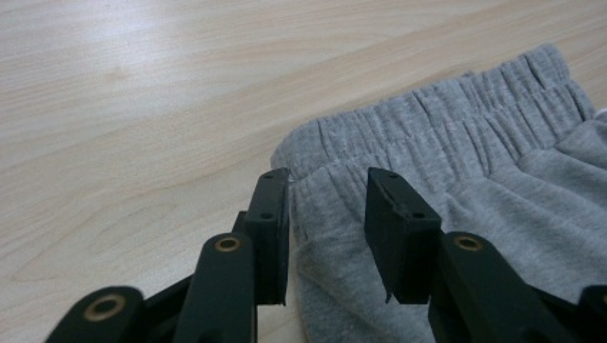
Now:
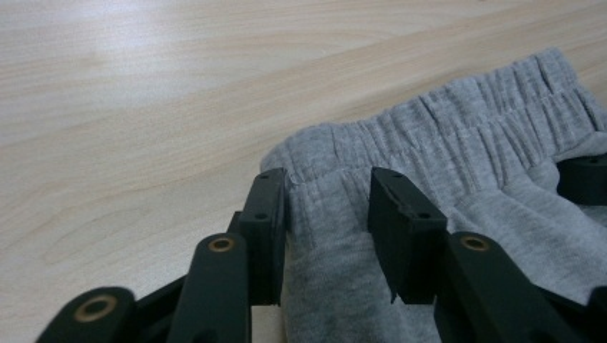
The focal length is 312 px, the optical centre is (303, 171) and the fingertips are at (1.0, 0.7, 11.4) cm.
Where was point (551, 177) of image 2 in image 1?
[541, 166]
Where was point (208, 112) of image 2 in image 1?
[222, 116]
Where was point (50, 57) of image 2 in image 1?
[81, 74]
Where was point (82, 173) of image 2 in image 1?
[116, 175]
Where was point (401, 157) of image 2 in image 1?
[398, 146]
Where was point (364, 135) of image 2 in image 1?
[361, 123]
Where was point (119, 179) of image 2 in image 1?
[148, 178]
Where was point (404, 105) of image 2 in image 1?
[400, 97]
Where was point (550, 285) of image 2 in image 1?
[533, 258]
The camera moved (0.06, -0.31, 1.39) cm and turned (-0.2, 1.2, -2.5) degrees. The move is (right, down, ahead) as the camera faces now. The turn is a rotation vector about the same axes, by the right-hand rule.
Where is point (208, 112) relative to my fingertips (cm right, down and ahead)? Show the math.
Match in image 1: (222, 116)
Lens distortion: small
Without the rotation = (222, 116) rotated by (0.2, -1.2, 2.5) degrees = (217, 111)
Shift in x = 217 - 208 = 9 px, too small to triangulate
Estimated depth ~ 14.6 cm
Right of the camera = (x - centre x) * depth / focal length = (208 - 303) * 14.6 / 312 = -4.4 cm
Down from the camera = (y - centre y) * depth / focal length = (112 - 171) * 14.6 / 312 = -2.8 cm
From the fingertips = (right, down, depth) - fingertips = (-4.4, -2.8, 14.6) - (1.0, 0.7, 11.4) = (-5.4, -3.5, 3.2) cm
Is that point where the fingertips would close? no
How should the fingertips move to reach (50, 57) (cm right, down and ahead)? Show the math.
Match in image 1: (81, 74)
Lens distortion: small
Without the rotation = (81, 74) rotated by (0.2, -1.2, 2.5) degrees = (75, 61)
Shift in x = 75 - 50 = 25 px
Pixels from centre = 75 - 303 = -228 px
Depth = (focal length * move right - pixels from centre * move ahead) / shift = (312 * 0.06 - (-228) * 1.39) / 25 = (18.72 - (-316.92)) / 25 = 335.64 / 25 = 13.4 cm
Right of the camera ~ -11.0 cm
Down from the camera ~ -5.0 cm
From the fingertips = (right, down, depth) - fingertips = (-11.0, -5.0, 13.4) - (1.0, 0.7, 11.4) = (-12.0, -5.7, 2.0) cm
Is that point where the fingertips would close? no
